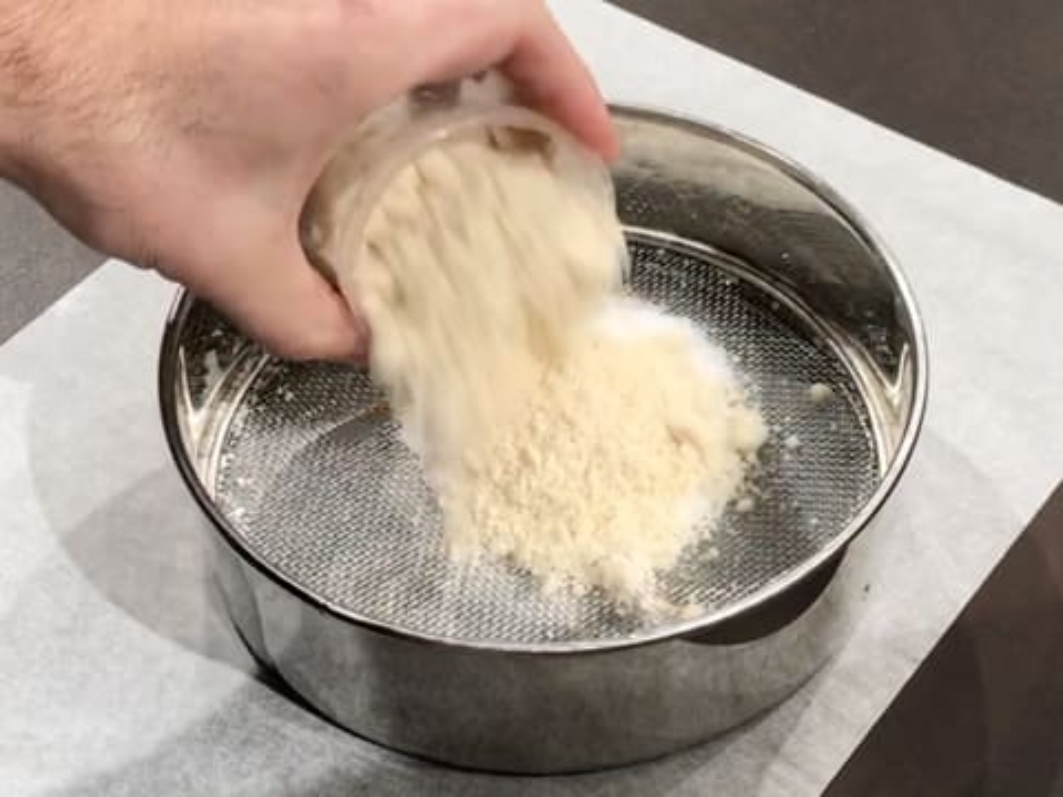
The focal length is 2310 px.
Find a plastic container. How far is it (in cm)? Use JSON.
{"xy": [408, 145], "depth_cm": 57.2}
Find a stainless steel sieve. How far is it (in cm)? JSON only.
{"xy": [492, 627], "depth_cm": 62.0}
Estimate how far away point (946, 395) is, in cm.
70.0
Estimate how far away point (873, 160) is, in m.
0.781
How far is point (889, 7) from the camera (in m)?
0.859
